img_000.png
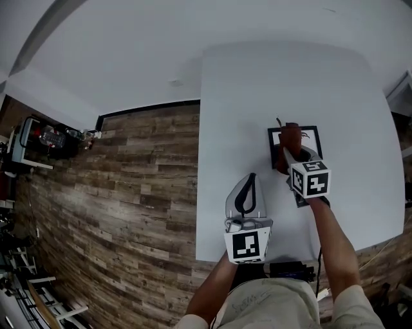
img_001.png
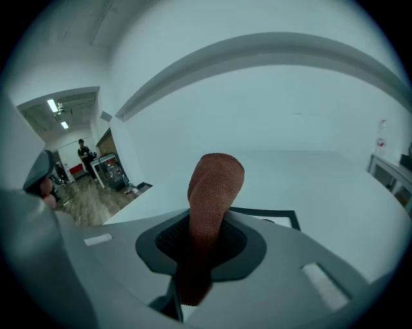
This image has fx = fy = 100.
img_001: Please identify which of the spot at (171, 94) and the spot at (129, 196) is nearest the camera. spot at (171, 94)
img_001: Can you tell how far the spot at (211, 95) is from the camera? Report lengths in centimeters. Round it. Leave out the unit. 63
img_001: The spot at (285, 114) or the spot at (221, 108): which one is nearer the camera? spot at (285, 114)
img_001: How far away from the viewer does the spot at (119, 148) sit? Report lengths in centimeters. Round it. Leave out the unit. 131
